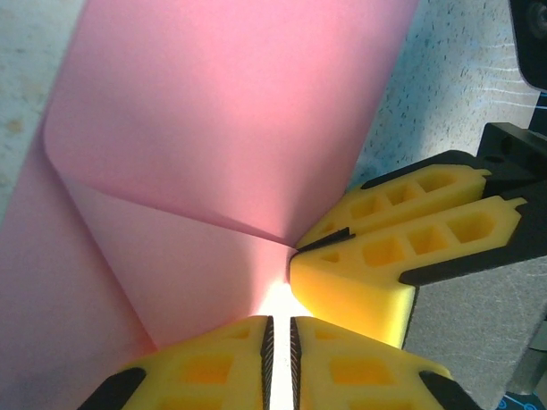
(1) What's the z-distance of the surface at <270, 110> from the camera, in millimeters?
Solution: 86 mm.
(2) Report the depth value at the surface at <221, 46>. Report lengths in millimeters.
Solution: 70 mm.
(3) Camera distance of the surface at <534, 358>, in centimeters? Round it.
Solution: 10 cm.
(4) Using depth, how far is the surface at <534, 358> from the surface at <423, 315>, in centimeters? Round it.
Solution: 4 cm.
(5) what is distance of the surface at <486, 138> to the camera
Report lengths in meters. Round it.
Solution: 0.13 m.
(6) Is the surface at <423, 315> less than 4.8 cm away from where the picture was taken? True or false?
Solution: False.
